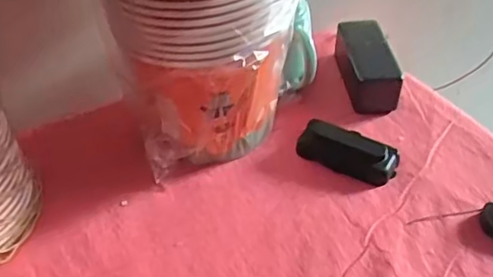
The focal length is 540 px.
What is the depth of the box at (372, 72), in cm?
66.1
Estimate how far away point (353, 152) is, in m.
0.57
